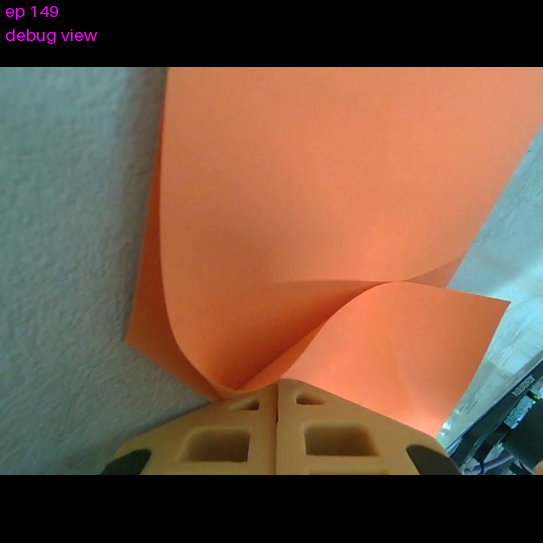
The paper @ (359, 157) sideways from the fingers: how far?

Right: 15 mm.

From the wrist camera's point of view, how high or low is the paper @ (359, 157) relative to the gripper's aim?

Up: 55 mm.

